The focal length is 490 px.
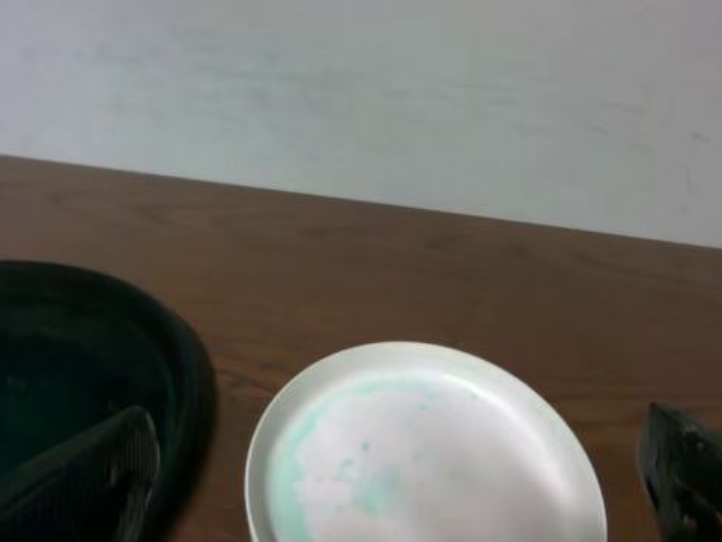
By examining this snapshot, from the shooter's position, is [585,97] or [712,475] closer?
[712,475]

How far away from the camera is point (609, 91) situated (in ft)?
1.678

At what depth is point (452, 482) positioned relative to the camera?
269 mm

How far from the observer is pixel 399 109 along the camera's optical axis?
0.560 m

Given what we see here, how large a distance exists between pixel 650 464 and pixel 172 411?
0.914 feet

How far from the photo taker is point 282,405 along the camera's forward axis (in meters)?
0.282

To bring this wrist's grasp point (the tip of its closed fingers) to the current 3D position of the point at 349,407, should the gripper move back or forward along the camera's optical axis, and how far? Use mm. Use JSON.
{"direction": "forward", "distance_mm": 208}

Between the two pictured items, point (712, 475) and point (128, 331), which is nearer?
point (712, 475)

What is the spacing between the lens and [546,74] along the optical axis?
0.515 metres

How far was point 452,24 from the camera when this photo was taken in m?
0.508

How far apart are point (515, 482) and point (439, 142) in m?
0.405

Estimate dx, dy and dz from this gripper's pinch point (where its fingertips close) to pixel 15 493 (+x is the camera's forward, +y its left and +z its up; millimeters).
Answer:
(-25, 53, 4)

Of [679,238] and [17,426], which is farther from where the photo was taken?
[679,238]

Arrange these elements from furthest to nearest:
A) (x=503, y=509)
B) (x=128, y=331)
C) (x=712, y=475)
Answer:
(x=128, y=331), (x=503, y=509), (x=712, y=475)

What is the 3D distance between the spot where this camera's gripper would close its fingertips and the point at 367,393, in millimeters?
221

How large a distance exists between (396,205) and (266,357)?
316mm

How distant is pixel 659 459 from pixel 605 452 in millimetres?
255

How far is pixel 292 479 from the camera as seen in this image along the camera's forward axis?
0.864 ft

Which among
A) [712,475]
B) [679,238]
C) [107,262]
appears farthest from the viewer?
[679,238]

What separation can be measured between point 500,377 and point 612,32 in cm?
39.7

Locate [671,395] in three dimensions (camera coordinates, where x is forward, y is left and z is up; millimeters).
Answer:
(351, -233, -93)

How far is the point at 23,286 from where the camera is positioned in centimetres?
39.9

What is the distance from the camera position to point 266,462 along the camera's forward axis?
0.860 ft

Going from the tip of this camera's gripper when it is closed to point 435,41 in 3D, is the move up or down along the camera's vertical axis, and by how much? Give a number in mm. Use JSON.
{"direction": "up", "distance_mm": 282}

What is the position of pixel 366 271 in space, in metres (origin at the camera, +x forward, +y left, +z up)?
(0.475, -0.006, -0.001)

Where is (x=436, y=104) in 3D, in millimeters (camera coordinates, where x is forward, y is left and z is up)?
(550, -87, 189)

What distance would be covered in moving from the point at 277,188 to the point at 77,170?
0.836 ft
